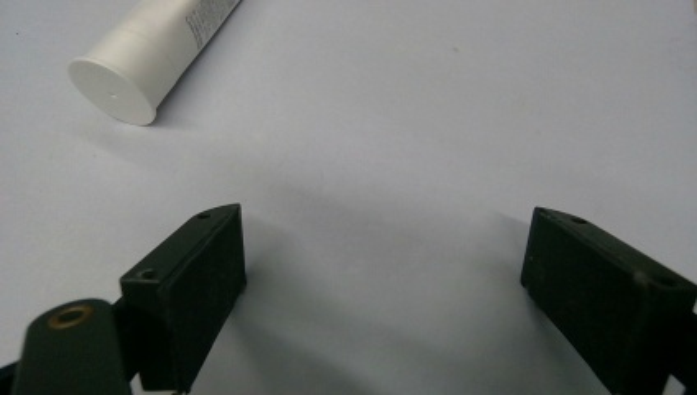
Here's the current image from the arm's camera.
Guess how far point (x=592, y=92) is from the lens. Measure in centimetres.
13.8 centimetres
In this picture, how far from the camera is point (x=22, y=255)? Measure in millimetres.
104 millimetres
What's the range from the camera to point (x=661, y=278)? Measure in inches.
2.2 inches
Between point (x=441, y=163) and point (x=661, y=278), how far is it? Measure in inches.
2.8 inches
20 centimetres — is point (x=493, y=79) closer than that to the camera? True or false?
True
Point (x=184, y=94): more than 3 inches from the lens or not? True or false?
True
